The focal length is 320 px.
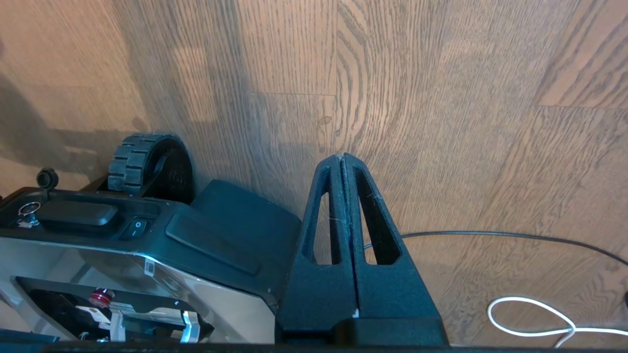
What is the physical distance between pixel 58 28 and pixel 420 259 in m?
0.704

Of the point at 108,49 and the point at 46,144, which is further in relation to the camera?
the point at 46,144

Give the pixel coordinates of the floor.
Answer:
(441, 122)

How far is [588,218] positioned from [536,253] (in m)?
0.104

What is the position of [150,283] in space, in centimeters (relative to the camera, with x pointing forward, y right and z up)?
(37.5, -19.5, -12.3)

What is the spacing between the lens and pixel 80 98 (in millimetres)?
512

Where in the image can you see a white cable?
(529,318)

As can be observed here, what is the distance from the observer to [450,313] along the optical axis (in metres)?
0.748

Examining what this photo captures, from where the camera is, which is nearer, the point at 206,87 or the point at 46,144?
the point at 206,87

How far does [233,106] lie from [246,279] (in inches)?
9.92

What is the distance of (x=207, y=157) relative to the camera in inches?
21.72

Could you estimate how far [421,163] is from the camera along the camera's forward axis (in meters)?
0.483

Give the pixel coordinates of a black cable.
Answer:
[491, 233]

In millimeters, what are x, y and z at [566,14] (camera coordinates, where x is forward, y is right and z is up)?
(331, 266, 174)

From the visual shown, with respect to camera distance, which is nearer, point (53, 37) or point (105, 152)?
point (53, 37)

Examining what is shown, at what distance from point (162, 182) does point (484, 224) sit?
1.732 feet

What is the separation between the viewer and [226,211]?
1.623ft

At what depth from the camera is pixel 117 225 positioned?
0.358 meters

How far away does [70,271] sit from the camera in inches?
15.49

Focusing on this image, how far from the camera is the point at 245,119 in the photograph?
0.488 meters
